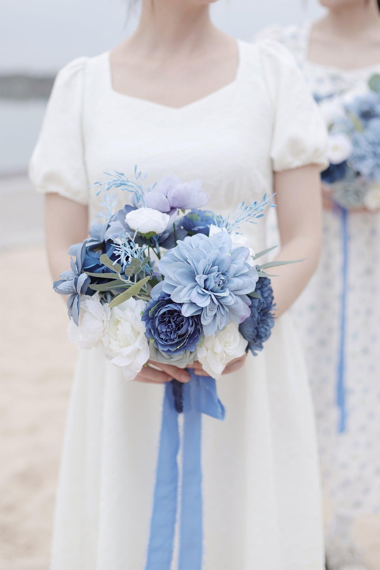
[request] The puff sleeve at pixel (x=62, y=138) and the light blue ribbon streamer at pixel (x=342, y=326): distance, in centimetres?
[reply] 74.6cm
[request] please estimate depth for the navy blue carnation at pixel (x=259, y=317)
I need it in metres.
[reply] 1.088m
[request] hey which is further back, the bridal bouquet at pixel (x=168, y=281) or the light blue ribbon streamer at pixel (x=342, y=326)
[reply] the light blue ribbon streamer
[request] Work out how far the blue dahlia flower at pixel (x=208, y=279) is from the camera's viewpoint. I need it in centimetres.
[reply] 101.3cm
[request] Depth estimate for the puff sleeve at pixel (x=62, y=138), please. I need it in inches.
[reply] 51.2in
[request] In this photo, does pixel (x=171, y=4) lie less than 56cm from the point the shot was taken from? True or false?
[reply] false
